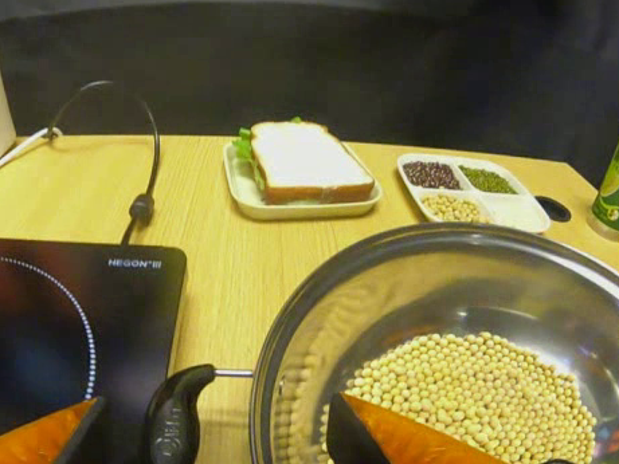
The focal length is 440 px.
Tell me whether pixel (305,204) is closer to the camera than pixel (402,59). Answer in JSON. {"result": true}
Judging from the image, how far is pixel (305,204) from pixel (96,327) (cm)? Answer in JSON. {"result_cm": 22.4}
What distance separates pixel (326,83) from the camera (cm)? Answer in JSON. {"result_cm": 58.4}
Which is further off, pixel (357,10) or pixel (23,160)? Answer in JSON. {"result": "pixel (357,10)"}
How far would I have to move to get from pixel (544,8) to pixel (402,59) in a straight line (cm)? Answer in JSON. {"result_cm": 29.2}
